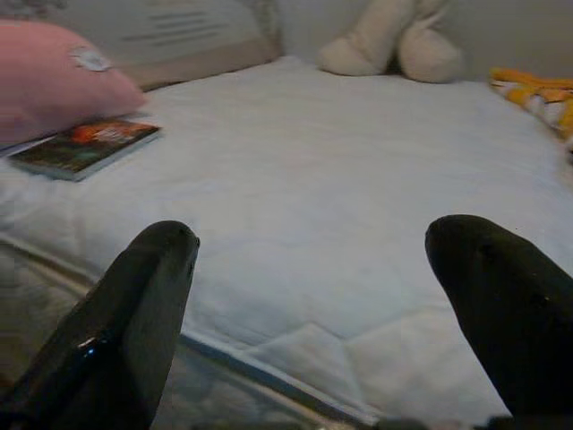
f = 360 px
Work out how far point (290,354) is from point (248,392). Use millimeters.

around 66 millimeters

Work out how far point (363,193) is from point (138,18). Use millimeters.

around 779 millimeters

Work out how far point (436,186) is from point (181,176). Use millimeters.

around 373 millimeters

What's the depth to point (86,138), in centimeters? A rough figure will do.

around 61 centimeters

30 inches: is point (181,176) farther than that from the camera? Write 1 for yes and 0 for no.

0

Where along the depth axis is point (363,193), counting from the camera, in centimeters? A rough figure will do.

around 51 centimeters

